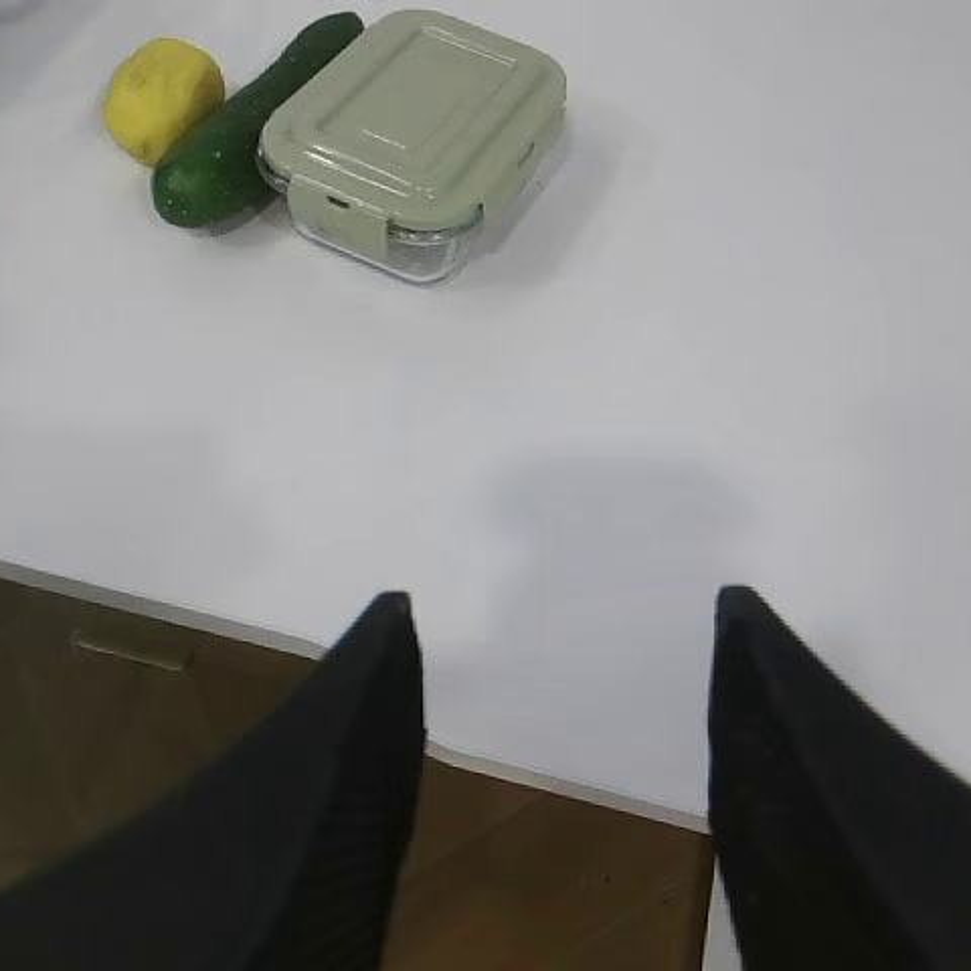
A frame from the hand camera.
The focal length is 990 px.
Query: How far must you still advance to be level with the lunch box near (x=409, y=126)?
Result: 356 mm
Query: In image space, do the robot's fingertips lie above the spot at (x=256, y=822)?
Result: Yes
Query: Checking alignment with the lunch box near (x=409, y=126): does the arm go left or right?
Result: Left
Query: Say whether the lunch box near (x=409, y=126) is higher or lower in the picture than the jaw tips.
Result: Higher
